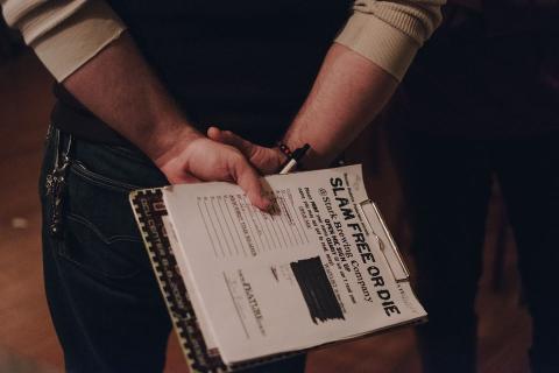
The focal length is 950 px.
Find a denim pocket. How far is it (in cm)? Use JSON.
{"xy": [104, 215], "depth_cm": 124.5}
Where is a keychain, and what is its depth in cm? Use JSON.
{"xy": [57, 185], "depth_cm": 125.9}
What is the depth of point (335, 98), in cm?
123.2
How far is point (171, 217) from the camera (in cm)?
114.2
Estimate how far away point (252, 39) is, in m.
1.206
